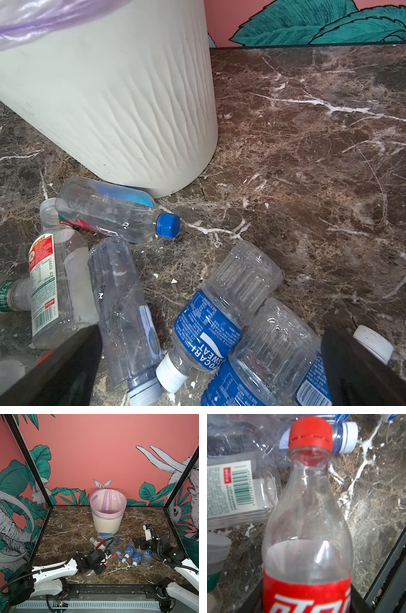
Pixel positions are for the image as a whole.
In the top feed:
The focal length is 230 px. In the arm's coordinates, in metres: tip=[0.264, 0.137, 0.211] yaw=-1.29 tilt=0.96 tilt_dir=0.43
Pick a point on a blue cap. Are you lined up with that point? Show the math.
Blue cap: pixel (168, 225)
Spot straight below the gripper: (237, 338)
Error right in the picture: about -0.082 m
Error up in the picture: about 0.120 m
Picture right, in the arm's axes = (cos(yaw), sin(yaw)) = (cos(-1.29), sin(-1.29)) = (0.277, -0.961)
Picture up, in the arm's axes = (-sin(yaw), cos(yaw)) = (0.961, 0.277)
Move = error right * picture right + error up * picture up = -0.082 * (0.277, -0.961) + 0.120 * (0.961, 0.277) = (0.093, 0.112) m
Goal = tip + move = (0.264, 0.137) + (0.093, 0.112) = (0.357, 0.249) m
Length of the move = sqrt(0.093^2 + 0.112^2) = 0.146 m
Lined up (within 0.02 m)? 0.146 >= 0.02, so no
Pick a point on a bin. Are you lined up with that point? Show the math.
Bin: pixel (97, 106)
Spot straight below the gripper: (237, 338)
Error right in the picture: about -0.101 m
Error up in the picture: about 0.170 m
Picture right, in the arm's axes = (cos(yaw), sin(yaw)) = (cos(-1.29), sin(-1.29)) = (0.277, -0.961)
Picture up, in the arm's axes = (-sin(yaw), cos(yaw)) = (0.961, 0.277)
Move = error right * picture right + error up * picture up = -0.101 * (0.277, -0.961) + 0.170 * (0.961, 0.277) = (0.135, 0.144) m
Goal = tip + move = (0.264, 0.137) + (0.135, 0.144) = (0.399, 0.281) m
Length of the move = sqrt(0.135^2 + 0.144^2) = 0.197 m
Lined up (within 0.02 m)? 0.197 >= 0.02, so no
